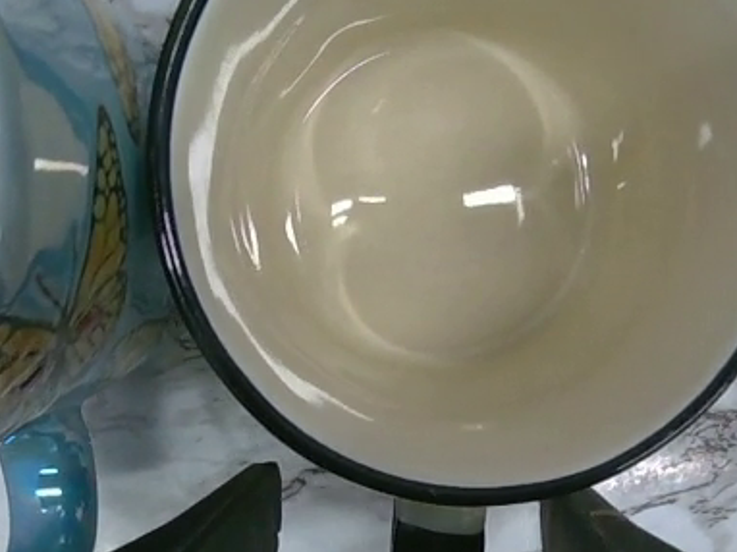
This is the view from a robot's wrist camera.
**Question:** Is less or more of the mug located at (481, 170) found on the photo's left half than on its right half?
**Answer:** less

**Question:** Scanning this photo from bottom to top, which of the handle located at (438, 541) or the mug do you reach last?
**Answer:** the mug

**Question:** Rebuilding this photo as paper cutout layers, should the mug be placed behind the handle?
**Answer:** yes

**Question:** In an upside-down mirrored copy of this picture, flipped only top to bottom, which half holds the mug: left or right?
**Answer:** right

